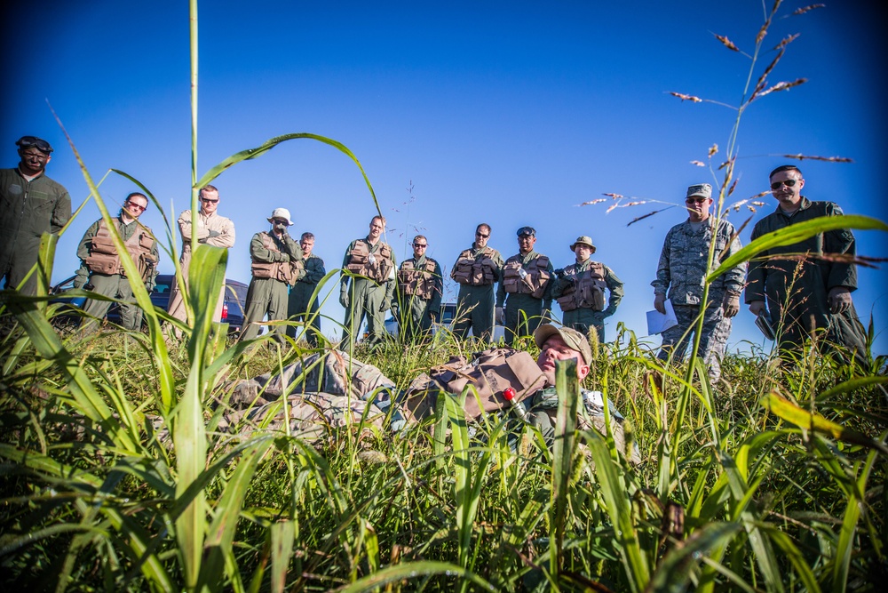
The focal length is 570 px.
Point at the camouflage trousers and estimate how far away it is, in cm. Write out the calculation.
Location: (707, 335)
Edges: (662, 342), (730, 330)
Size in the image = sqrt((730 - 662)^2 + (342 - 330)^2) = 69 px
Physical size: about 47.8 cm
Distance from the camera = focal length * physical size / size in the image = 570 * 47.8 / 69 = 394.9 cm
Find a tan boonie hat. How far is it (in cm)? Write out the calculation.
Location: (567, 339)
Edges: (536, 328), (591, 350)
Size in the image = sqrt((591 - 536)^2 + (350 - 328)^2) = 59 px
Physical size: about 29.2 cm
Distance from the camera = focal length * physical size / size in the image = 570 * 29.2 / 59 = 282.1 cm
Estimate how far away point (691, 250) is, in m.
4.333
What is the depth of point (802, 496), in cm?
166.3
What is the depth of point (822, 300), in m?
3.543
